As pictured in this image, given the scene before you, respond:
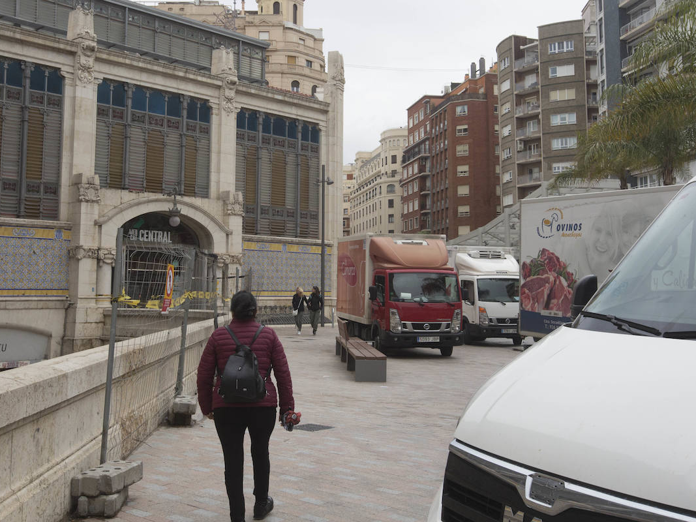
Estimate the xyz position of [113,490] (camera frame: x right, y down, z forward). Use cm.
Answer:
(-169, 165, 496)

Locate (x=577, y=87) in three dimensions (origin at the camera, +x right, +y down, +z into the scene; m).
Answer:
(22.24, -16.77, 66.15)

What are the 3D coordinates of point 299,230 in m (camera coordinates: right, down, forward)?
(-2.61, -1.64, 37.12)

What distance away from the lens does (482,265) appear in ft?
76.8

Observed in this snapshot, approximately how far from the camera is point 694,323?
9.07 ft

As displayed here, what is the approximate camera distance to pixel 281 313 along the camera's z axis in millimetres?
35380

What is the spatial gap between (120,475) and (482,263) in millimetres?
19586

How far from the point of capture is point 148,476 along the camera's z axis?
6.08 metres

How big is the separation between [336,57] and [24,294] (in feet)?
68.2

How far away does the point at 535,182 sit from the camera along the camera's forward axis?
224 ft

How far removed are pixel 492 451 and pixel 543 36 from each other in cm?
7209

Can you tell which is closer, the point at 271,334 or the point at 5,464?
the point at 5,464

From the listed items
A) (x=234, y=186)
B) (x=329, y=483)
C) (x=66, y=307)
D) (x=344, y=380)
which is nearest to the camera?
(x=329, y=483)

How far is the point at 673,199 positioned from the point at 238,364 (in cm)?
292

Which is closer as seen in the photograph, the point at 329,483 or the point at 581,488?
the point at 581,488

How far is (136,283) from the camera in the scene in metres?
11.5

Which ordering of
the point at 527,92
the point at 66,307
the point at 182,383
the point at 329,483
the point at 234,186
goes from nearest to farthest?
the point at 329,483 < the point at 182,383 < the point at 66,307 < the point at 234,186 < the point at 527,92

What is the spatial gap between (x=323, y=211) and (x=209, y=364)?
32.4m

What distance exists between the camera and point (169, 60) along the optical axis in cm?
3450

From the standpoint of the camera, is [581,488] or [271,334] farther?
[271,334]

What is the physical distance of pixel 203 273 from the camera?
1291cm

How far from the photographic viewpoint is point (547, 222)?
49.8ft

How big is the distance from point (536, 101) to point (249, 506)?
6915 cm
